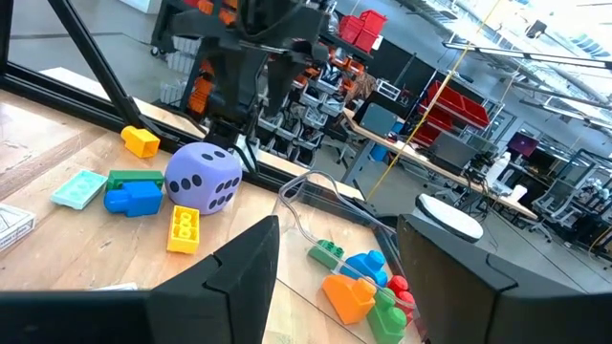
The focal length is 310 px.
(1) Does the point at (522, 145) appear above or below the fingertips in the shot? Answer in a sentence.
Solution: In the shot, the point at (522, 145) is above the fingertips.
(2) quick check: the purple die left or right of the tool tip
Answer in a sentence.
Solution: The purple die is positioned to the gripper's left.
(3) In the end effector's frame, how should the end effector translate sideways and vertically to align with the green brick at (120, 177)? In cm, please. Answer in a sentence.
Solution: The sideways and vertical offset from the gripper's axis to the green brick at (120, 177) is 24.7 centimeters left and 8.4 centimeters down.
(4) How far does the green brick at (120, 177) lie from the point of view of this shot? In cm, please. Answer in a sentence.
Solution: The green brick at (120, 177) is at a depth of 38.4 centimeters.
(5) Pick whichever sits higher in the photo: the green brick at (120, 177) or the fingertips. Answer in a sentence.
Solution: In the photo, the green brick at (120, 177) appears higher than the fingertips.
